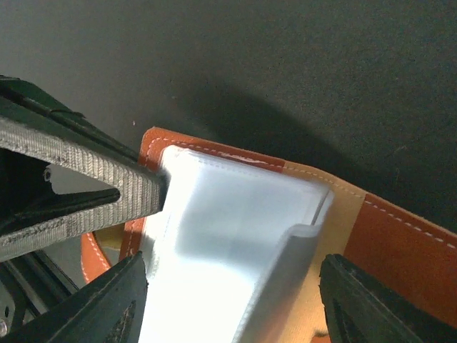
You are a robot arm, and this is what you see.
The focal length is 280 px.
You point straight at the card holder at (x=216, y=241) after moving 0.7cm to the left and 0.0cm up.
The gripper's remaining advance to be level with the card holder at (x=216, y=241) is 1.5cm.
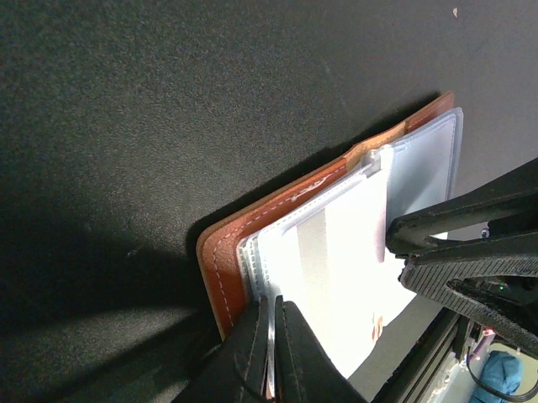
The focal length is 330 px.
You point straight at the card holder at (x=227, y=287) after moving 1.2cm to the left and 1.4cm up.
